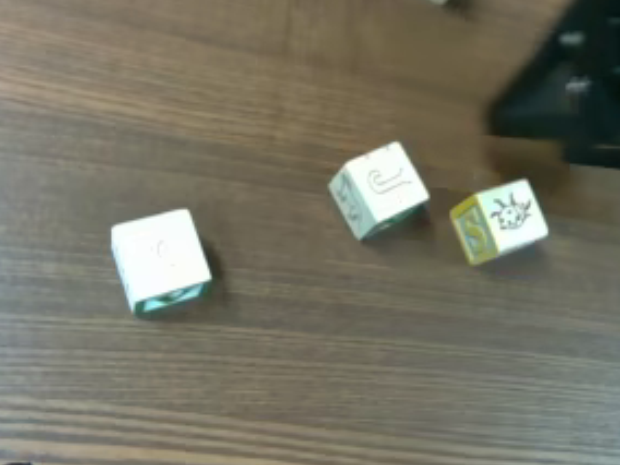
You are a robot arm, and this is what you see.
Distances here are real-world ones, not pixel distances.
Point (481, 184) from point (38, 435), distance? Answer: Best guess: 22.9 cm.
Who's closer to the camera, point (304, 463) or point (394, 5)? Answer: point (304, 463)
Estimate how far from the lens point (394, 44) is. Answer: Its depth is about 37.1 cm.
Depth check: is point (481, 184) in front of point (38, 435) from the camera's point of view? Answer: No
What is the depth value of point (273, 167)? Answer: 33.2 cm or so.
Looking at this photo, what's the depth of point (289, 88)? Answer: Its depth is about 34.7 cm.
